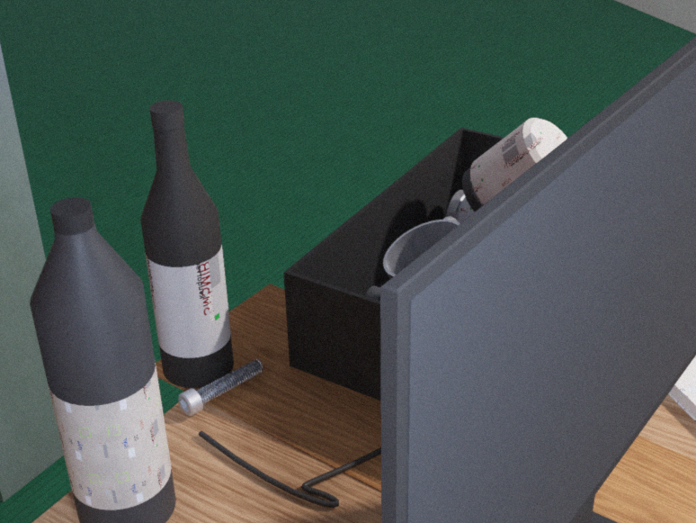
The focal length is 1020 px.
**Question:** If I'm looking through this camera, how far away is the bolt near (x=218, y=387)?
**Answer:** ~104.0 cm

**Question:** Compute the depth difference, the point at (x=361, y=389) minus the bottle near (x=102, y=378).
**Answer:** ~25.4 cm

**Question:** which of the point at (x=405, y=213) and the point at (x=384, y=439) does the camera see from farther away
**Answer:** the point at (x=405, y=213)

